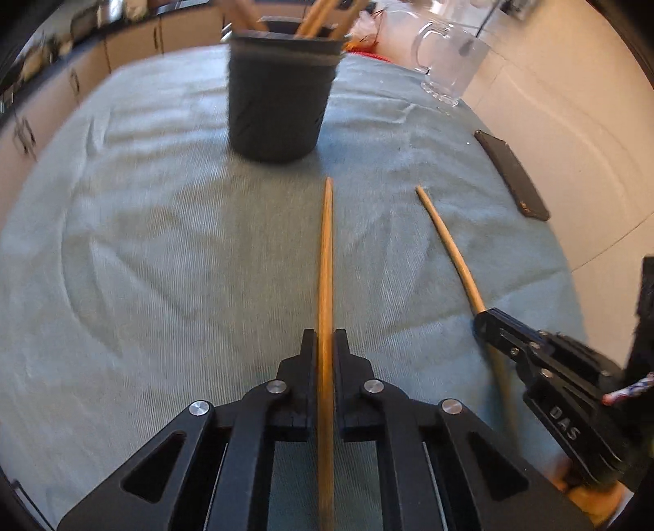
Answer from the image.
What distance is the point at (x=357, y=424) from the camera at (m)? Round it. Depth: 0.06 m.
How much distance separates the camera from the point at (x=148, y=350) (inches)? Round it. It's about 4 in away.
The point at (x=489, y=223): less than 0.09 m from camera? no
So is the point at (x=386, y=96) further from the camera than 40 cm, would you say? no
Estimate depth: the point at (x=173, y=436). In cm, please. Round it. Its depth is about 5 cm.
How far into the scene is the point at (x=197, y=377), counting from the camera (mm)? The camera is 107 mm from the point at (x=197, y=377).
